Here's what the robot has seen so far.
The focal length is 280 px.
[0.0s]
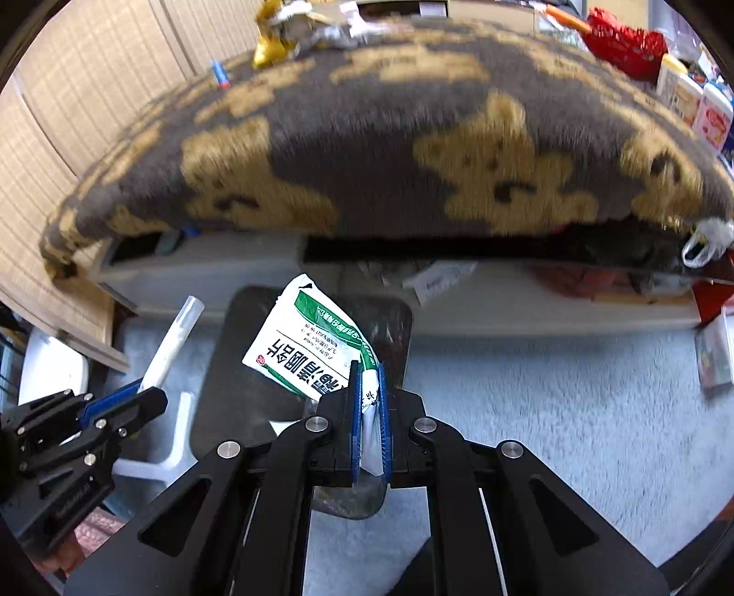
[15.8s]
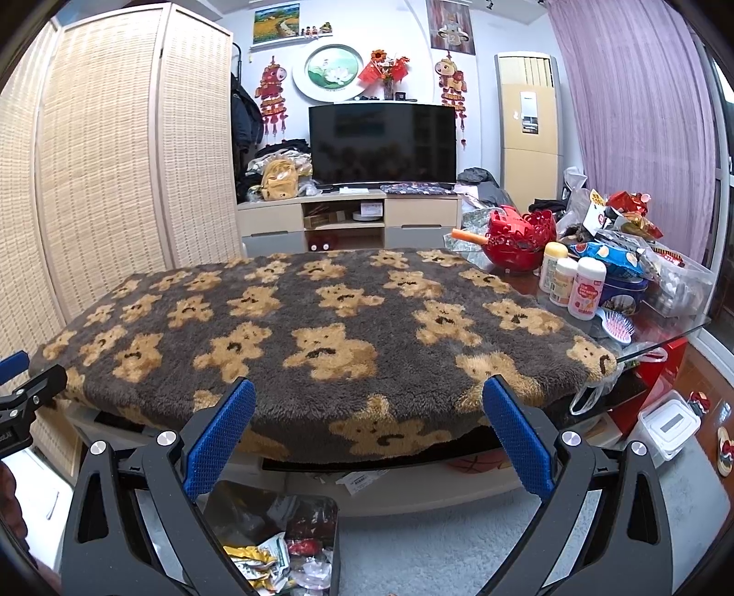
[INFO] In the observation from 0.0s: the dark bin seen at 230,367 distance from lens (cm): 25
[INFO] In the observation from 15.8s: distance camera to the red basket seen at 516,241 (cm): 56
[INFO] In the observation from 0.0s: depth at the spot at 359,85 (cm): 14
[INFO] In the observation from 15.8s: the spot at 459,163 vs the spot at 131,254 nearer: spot at 131,254
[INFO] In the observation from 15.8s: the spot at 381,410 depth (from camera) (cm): 27
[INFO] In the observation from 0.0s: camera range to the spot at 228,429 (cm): 22
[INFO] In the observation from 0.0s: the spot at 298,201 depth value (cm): 19
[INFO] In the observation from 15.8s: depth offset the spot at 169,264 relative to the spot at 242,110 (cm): -75
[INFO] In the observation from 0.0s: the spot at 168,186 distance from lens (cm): 17
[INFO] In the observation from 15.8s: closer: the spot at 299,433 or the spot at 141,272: spot at 299,433
